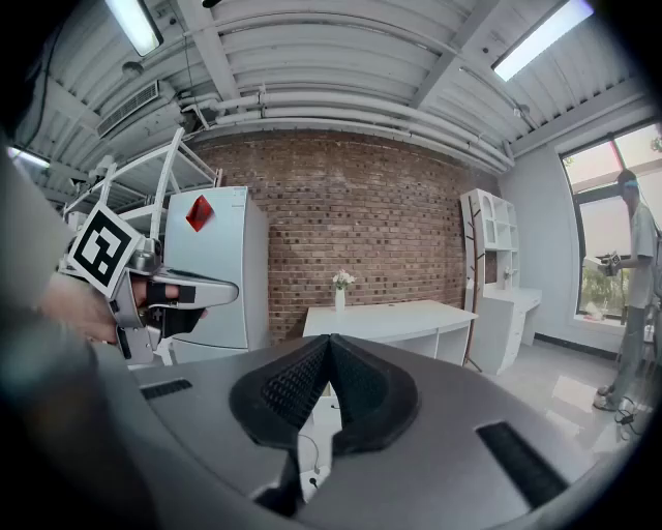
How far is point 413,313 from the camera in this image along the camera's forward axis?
1.094 meters

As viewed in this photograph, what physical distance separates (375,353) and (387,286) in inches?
56.35

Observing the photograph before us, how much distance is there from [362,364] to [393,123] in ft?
6.321

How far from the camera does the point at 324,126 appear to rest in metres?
1.352

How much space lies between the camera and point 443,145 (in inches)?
53.52

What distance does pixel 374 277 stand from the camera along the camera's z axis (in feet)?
4.583

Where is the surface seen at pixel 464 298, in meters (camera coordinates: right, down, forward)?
(1.591, 0.416, 1.527)

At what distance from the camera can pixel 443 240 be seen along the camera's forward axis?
1.488 meters

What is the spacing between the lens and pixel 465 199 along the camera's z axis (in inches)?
54.79

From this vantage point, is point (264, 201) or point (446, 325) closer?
point (446, 325)

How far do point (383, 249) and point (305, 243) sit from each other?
27.82 inches

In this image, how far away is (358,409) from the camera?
6.6 cm

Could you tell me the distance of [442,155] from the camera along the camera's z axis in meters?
1.524

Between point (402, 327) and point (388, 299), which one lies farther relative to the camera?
point (388, 299)

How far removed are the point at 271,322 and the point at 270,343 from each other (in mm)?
181

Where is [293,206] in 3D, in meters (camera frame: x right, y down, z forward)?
(-0.346, -0.512, 1.333)

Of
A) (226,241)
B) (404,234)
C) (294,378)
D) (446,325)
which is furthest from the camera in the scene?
(404,234)
